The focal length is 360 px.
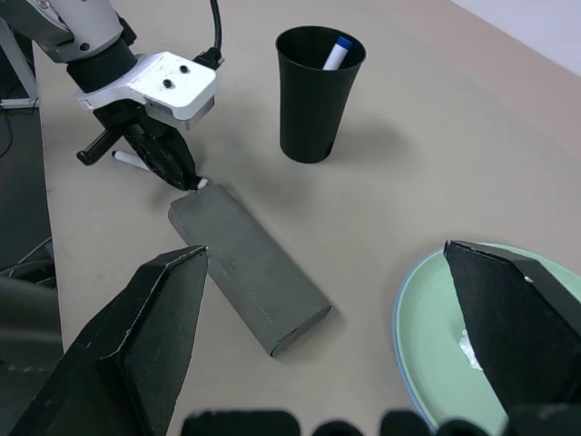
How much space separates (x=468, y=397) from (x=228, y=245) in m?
0.21

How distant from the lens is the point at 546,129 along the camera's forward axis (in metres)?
0.46

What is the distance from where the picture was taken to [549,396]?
0.07 m

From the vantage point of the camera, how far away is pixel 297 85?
31.4cm

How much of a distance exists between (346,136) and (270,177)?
11.2cm

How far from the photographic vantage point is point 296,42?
34.1 centimetres

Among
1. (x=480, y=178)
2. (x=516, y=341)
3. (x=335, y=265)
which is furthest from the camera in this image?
(x=480, y=178)

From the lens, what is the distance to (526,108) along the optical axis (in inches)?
18.93

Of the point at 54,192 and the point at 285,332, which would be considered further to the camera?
the point at 54,192

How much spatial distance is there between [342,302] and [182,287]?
223 mm

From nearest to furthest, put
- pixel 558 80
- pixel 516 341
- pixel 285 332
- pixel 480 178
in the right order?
pixel 516 341, pixel 285 332, pixel 480 178, pixel 558 80

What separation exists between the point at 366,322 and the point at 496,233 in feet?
0.56

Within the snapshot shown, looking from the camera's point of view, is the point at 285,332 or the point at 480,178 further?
the point at 480,178

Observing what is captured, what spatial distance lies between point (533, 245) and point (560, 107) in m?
0.27

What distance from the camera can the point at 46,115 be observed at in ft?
1.30

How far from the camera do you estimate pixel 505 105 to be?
481 millimetres

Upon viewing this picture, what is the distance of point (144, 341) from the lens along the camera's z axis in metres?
0.07

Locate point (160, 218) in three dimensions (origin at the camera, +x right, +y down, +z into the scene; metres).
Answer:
(-0.115, 0.001, 0.328)

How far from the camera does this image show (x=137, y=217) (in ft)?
1.07

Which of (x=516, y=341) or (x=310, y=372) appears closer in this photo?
(x=516, y=341)

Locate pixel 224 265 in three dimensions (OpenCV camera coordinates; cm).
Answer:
(-4.7, 3.7, 27.7)

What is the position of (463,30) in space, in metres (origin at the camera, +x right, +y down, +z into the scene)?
(0.303, -0.320, 0.603)

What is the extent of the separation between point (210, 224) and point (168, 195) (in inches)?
2.84
